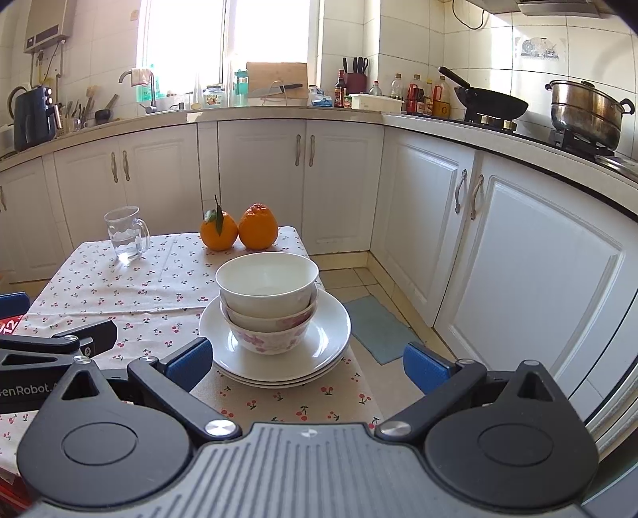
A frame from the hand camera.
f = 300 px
1. Is the small blue-grey mat seen at <379, 328> in front of the white cabinets seen at <530, 259>, as seen from the camera? Write 1 for yes and 0 for no.
0
2. Is the spot at pixel <440, 93> in front of the spot at pixel <64, 221>, as seen from the camera? Write 1 for yes and 0 for no.
0
3. Is the spot at pixel <534, 199> in front of the spot at pixel <152, 85>, as seen from the camera? Write 1 for yes and 0 for no.
1
4. Is the spot at pixel <196, 52> in front of the spot at pixel <116, 365>, as seen from the camera? Write 1 for yes and 0 for no.
0
5. Depth reading at the spot at pixel <515, 234>?
about 24.8 inches
6. Kindly provide the distance between the small blue-grey mat seen at <379, 328> and the spot at pixel <64, 221>.
about 62.1 inches
